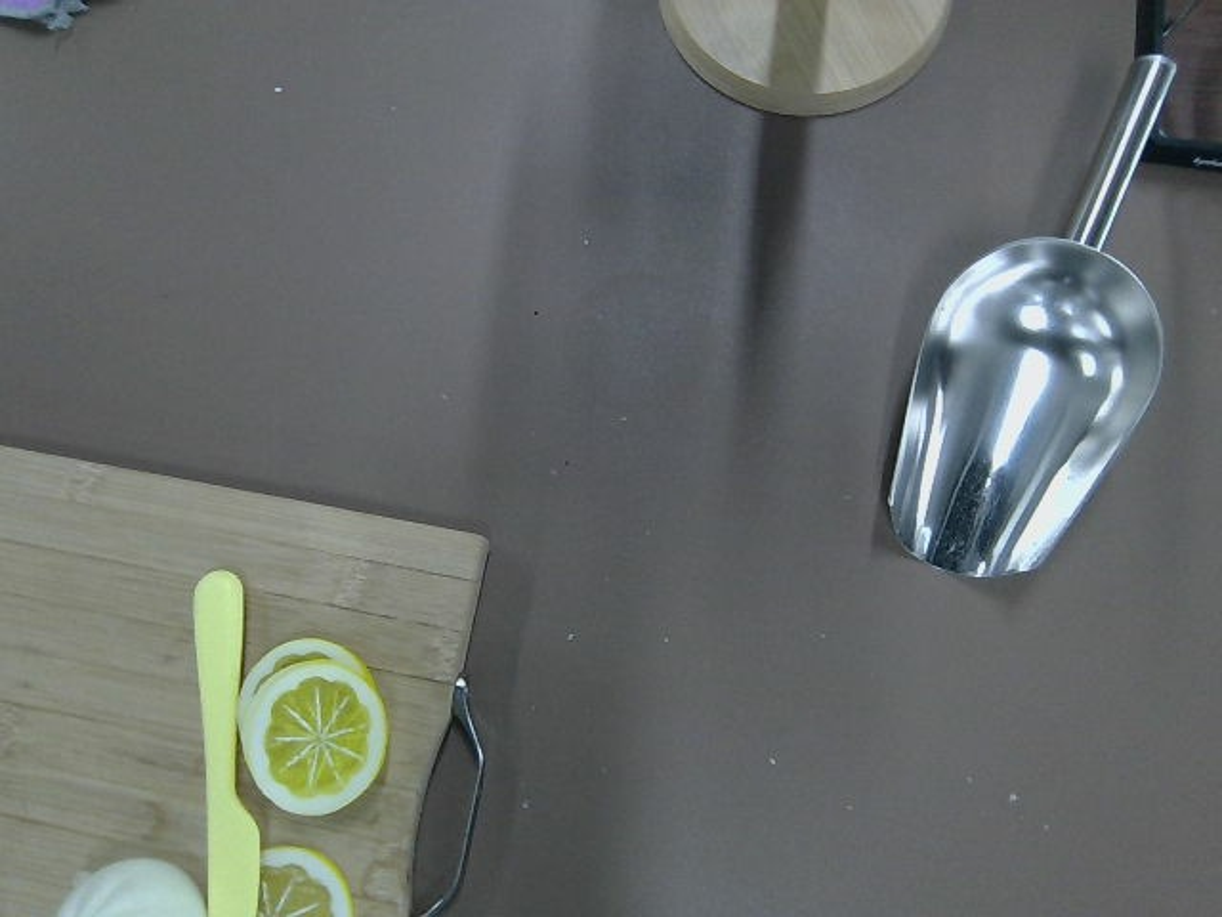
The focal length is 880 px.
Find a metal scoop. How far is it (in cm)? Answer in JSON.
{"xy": [1024, 413], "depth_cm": 38.4}
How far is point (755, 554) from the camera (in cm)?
40.2
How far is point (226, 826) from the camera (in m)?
0.361
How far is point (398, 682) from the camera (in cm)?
37.8
